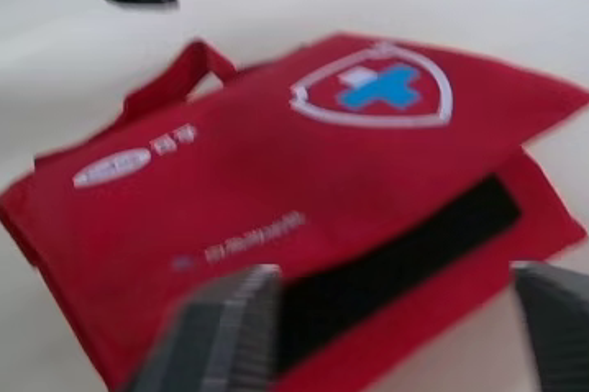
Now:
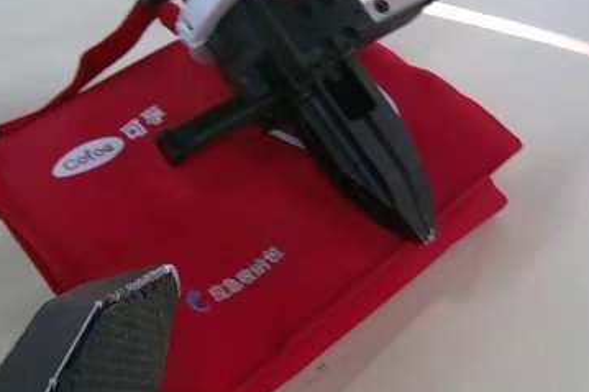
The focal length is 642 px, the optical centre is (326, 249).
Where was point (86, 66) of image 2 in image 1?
[129, 99]
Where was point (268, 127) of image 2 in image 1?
moved
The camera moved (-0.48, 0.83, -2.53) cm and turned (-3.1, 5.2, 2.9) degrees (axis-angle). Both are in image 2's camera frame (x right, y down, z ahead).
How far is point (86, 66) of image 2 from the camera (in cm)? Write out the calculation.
Same point in image 1: (129, 99)
Lens distortion: small
Corrected for the turn = (129, 99) rotated by (3.1, -5.2, -2.9) degrees = (51, 68)
Shift in x = 51 - 86 = -35 px
Pixels from centre = 51 - 326 = -275 px
Depth = (focal length * move right - pixels from centre * move ahead) / shift = (642 * (-0.48) - (-275) * (-2.53)) / (-35) = (-308.16 - 695.75) / (-35) = -1003.91 / (-35) = 28.7 cm
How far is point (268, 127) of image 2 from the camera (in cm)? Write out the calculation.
Same point in image 1: it moved, so can't triangulate
Depth ≈ 25.6 cm
